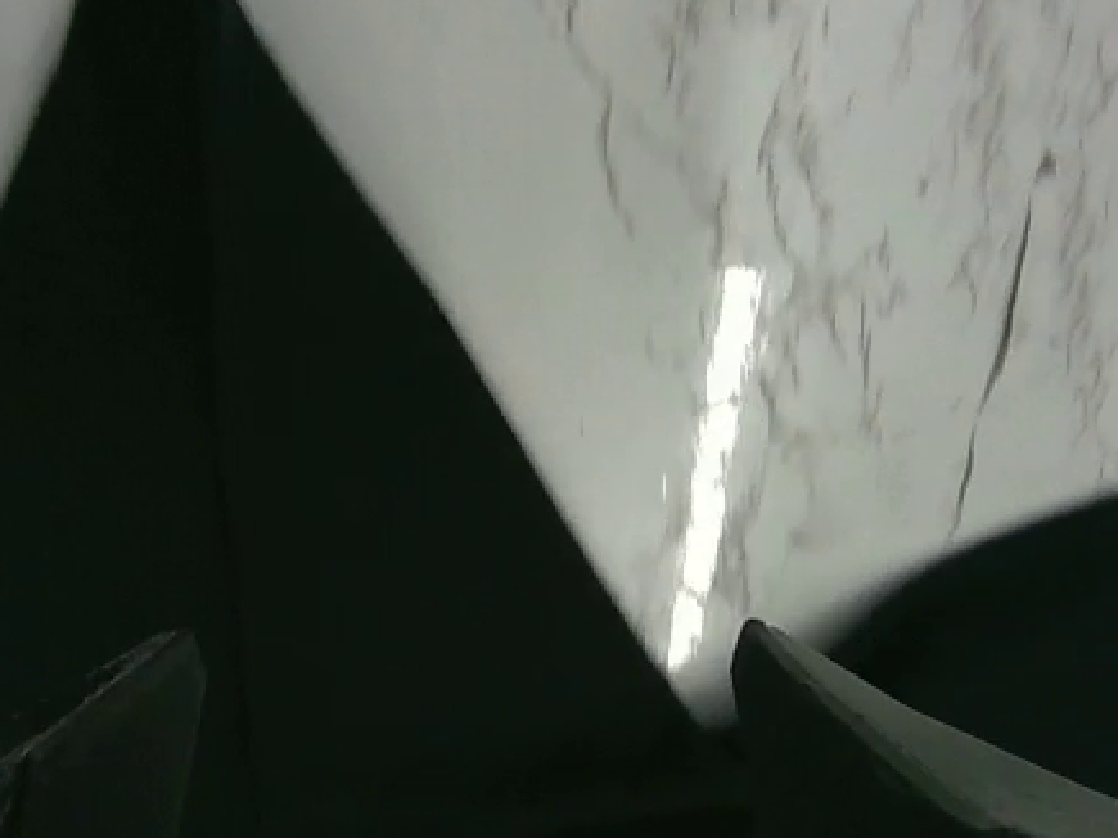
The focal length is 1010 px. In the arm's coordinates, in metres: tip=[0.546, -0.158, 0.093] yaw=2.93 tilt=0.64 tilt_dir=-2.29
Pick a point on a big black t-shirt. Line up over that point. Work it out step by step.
Big black t-shirt: at (232, 546)
Going straight down, the gripper lands at: (353, 513)
Gap right in the image ≈ -0.025 m
Gap up in the image ≈ -0.004 m
Image right, in the arm's axes = (cos(yaw), sin(yaw)) = (cos(2.93), sin(2.93)) = (-0.978, 0.210)
Image up, in the arm's axes = (-sin(yaw), cos(yaw)) = (-0.210, -0.978)
Move = gap right · image right + gap up · image up = -0.025 · (-0.978, 0.210) + (-0.004) · (-0.210, -0.978) = (0.025, -0.001) m
New position = tip + move = (0.546, -0.158) + (0.025, -0.001) = (0.571, -0.159) m
Distance to move = √(0.025² + (-0.001)²) = 0.025 m
Already lined up (within 0.02 m)? 0.025 ≥ 0.02, so no
